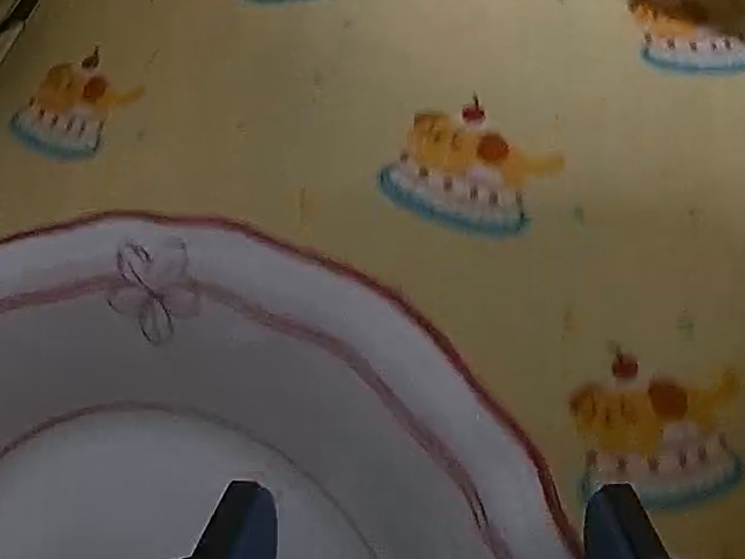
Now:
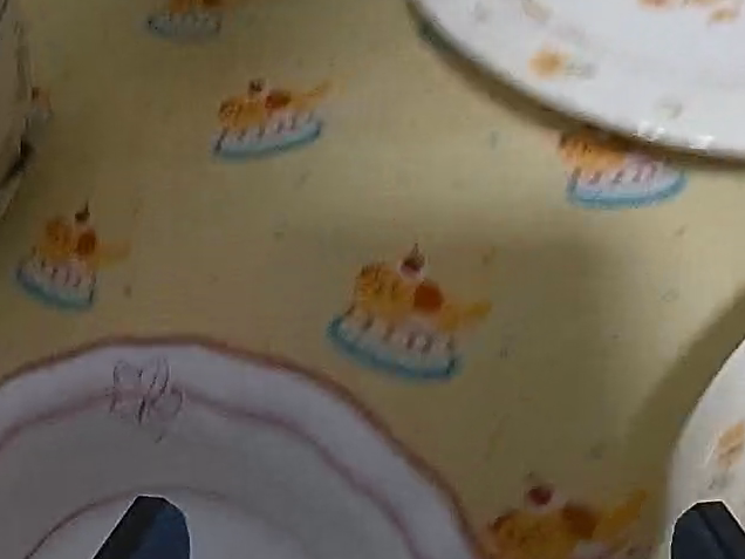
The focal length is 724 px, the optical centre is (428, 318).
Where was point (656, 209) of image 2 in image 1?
[735, 80]
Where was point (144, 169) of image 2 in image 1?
[165, 14]
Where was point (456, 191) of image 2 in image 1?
[520, 44]
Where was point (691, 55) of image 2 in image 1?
out of view
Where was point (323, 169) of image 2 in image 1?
[371, 15]
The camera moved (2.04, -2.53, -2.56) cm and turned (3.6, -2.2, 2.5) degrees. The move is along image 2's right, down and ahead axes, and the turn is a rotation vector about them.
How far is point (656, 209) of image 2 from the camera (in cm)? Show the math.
In image 1: (735, 80)
Lens distortion: too large to triangulate
Depth ~ 20.3 cm
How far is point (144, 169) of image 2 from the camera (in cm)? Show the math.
In image 1: (165, 14)
Lens distortion: too large to triangulate
Depth ~ 22.7 cm
